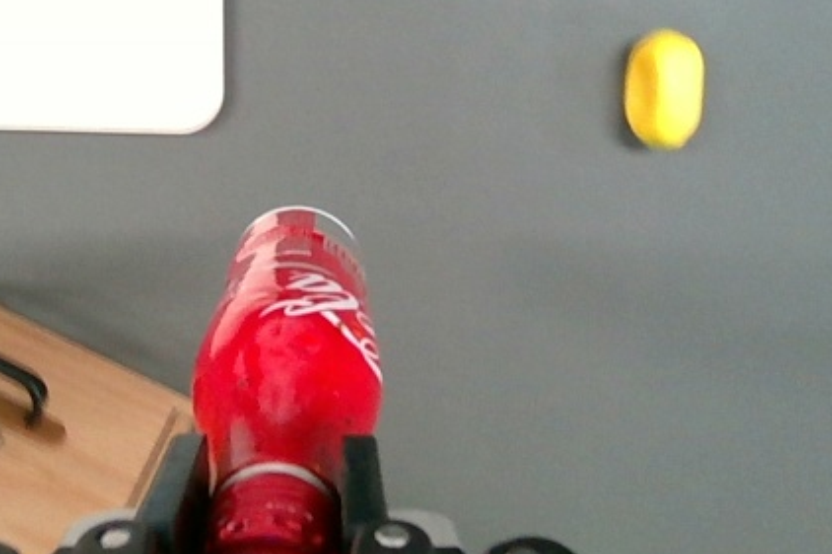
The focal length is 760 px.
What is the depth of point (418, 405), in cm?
64.1
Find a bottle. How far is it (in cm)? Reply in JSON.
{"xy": [286, 379], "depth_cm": 17.7}
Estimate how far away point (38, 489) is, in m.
0.458
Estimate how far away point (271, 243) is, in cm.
26.0
